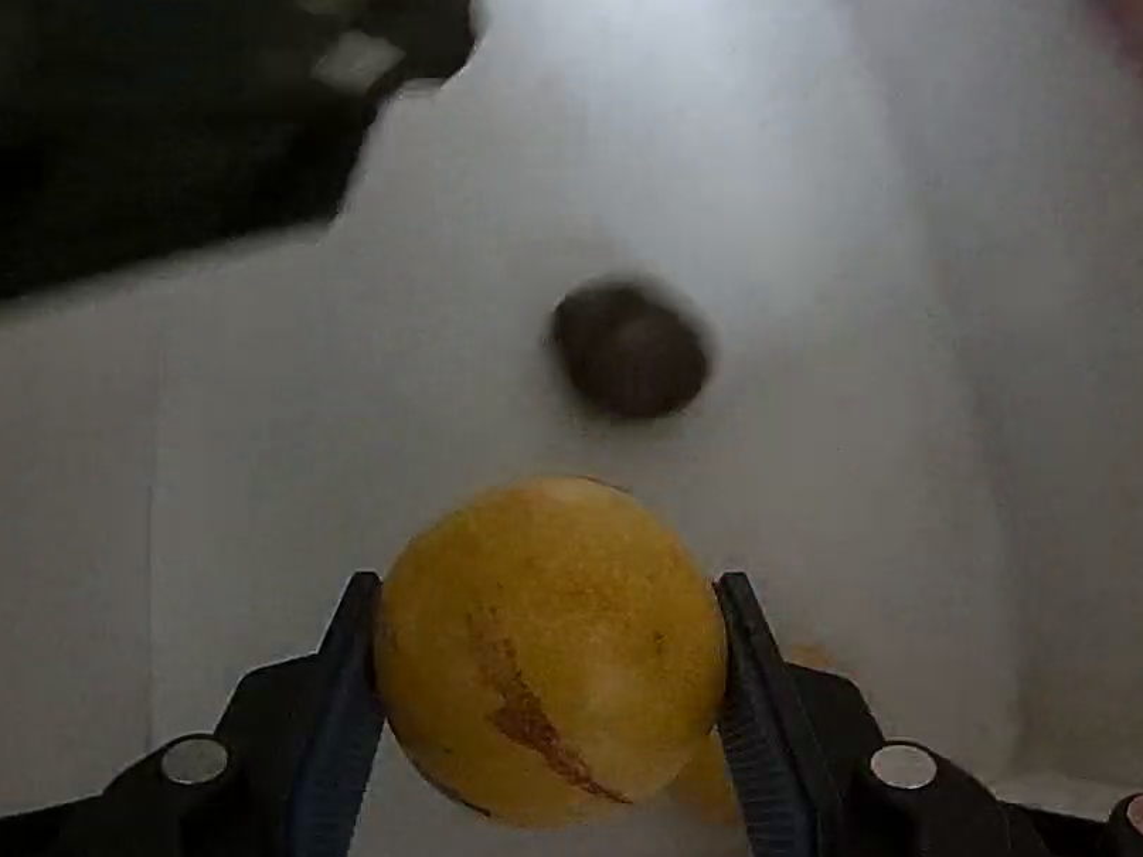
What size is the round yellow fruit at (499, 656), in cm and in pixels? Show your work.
Real size ~ 4.2 cm
Edge pixels: (374, 665), (725, 641)
Apparent size = sqrt((725 - 374)**2 + (665 - 641)**2) = 352 px
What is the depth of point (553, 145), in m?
0.28
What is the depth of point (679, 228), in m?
0.26
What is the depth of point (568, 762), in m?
0.09
